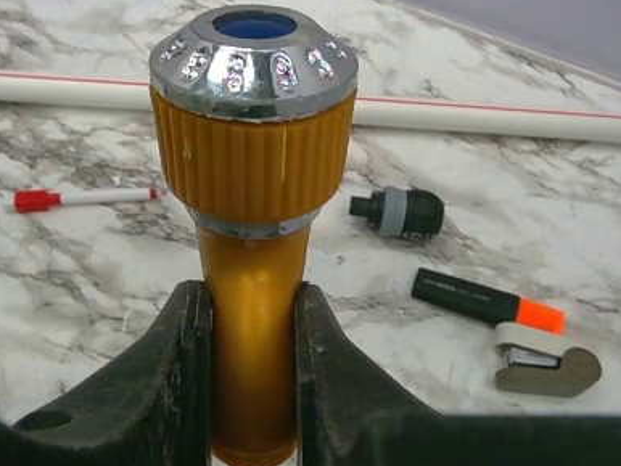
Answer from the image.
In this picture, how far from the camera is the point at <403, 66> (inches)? 22.8 inches
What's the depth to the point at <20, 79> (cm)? 49.5 centimetres
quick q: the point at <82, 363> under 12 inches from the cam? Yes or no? no
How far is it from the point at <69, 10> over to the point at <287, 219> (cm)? 55.3 centimetres
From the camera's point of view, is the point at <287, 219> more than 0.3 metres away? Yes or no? no
